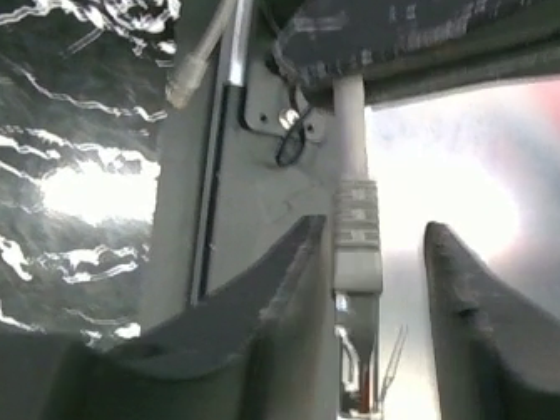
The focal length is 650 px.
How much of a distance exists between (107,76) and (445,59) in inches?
13.98

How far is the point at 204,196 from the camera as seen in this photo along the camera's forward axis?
47.7 cm

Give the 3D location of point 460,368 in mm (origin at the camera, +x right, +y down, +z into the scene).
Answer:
(22, 19, 77)

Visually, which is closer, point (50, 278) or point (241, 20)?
point (50, 278)

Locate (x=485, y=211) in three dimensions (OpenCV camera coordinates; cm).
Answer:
(19.9, 0.2, 61.4)

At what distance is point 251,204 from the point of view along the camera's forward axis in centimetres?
48.9

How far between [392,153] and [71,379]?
531mm

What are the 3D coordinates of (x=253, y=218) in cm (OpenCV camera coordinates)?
(-1.8, 0.5, 48.9)

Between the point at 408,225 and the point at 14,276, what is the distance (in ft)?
1.00

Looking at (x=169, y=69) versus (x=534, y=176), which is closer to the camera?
(x=169, y=69)

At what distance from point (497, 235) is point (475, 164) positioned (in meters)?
0.07

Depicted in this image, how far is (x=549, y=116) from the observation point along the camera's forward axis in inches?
26.13

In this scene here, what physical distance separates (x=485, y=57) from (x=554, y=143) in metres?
0.60

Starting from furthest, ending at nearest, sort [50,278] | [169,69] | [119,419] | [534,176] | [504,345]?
[534,176]
[169,69]
[50,278]
[504,345]
[119,419]

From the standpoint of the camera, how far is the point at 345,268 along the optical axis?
0.384ft

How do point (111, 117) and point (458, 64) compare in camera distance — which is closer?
point (458, 64)

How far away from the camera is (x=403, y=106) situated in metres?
0.56

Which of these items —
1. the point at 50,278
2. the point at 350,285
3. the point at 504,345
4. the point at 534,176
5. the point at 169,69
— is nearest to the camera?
the point at 504,345

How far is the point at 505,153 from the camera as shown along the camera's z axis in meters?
0.63

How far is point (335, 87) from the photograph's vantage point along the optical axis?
5.21 inches

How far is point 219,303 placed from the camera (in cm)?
9.6

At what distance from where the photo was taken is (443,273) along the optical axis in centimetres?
10.4

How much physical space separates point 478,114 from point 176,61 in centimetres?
30.2
